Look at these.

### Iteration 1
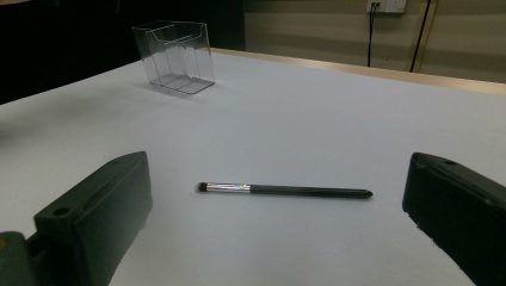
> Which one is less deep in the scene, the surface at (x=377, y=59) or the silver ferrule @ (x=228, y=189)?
silver ferrule @ (x=228, y=189)

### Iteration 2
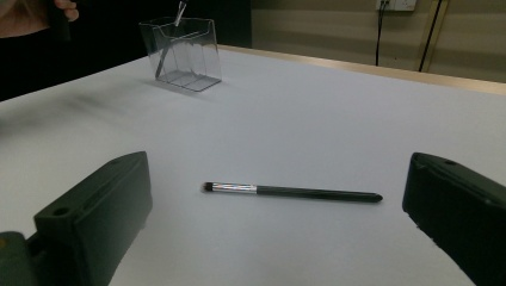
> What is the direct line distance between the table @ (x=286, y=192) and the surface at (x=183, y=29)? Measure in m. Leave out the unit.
0.362

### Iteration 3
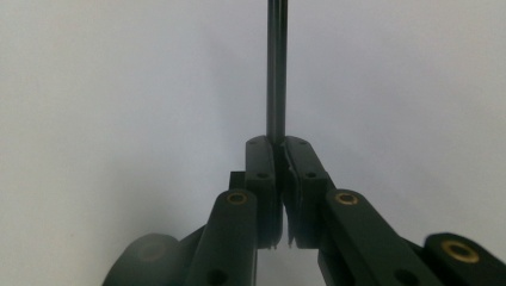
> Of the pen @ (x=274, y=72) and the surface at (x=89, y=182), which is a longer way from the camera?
surface at (x=89, y=182)
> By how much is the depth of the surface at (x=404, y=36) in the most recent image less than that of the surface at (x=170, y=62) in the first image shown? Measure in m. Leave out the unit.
0.226

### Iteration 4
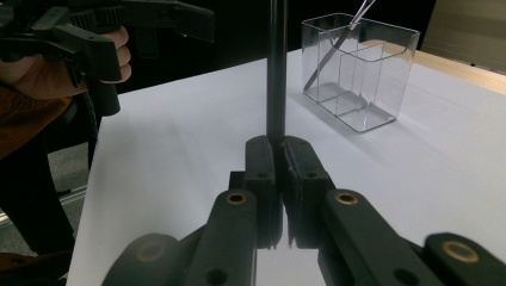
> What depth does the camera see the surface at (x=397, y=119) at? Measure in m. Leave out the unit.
0.306
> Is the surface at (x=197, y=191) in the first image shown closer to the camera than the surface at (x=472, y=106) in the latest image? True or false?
True
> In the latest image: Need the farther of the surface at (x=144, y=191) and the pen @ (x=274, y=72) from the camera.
surface at (x=144, y=191)
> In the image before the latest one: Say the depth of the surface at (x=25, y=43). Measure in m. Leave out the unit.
0.196
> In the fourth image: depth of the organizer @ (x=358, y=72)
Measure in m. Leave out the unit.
0.257
